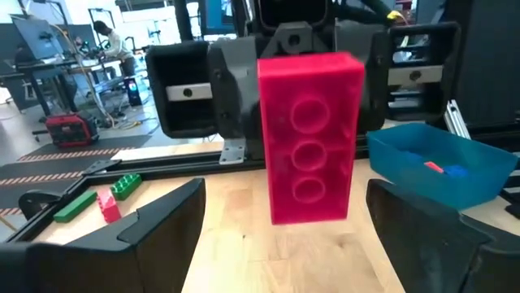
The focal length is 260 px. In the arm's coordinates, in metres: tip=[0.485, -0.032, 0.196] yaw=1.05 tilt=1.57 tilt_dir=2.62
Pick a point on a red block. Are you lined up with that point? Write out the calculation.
Red block: pixel (309, 139)
Where the gripper would land, going straight down: below the picture
Offset right in the picture ≈ 0.009 m
Offset up in the picture ≈ -0.016 m (as if seen from straight overhead; perspective puts the point's pixel above the landing spot)
Picture right, in the arm's axes = (cos(yaw), sin(yaw)) = (cos(1.05), sin(1.05)) = (0.498, 0.867)
Picture up, in the arm's axes = (-sin(yaw), cos(yaw)) = (-0.867, 0.498)
Move = offset right × picture right + offset up × picture up = 0.009 × (0.498, 0.867) + (-0.016) × (-0.867, 0.498) = (0.018, 0.000) m
New position = tip + move = (0.485, -0.032) + (0.018, 0.000) = (0.503, -0.032) m
Distance to move = √(0.018² + 0.000²) = 0.018 m
Lined up (within 0.02 m)? 0.018 < 0.02, so yes
